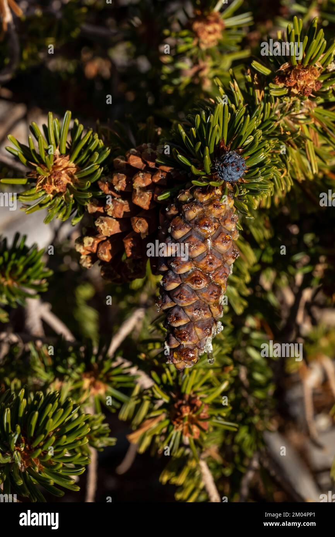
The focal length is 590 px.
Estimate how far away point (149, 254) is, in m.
0.288
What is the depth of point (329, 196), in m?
0.346
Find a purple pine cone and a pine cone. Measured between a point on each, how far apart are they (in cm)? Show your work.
Purple pine cone: pixel (231, 167), depth ≈ 25.5 cm
Pine cone: pixel (197, 272), depth ≈ 26.6 cm
Offset across the image ≈ 4.8 cm
Depth offset = 26.6 - 25.5 = 1.1 cm
Total distance = sqrt(offset across the image^2 + depth offset^2) = sqrt(4.8^2 + 1.1^2) = 4.9 cm
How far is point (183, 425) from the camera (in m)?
0.323
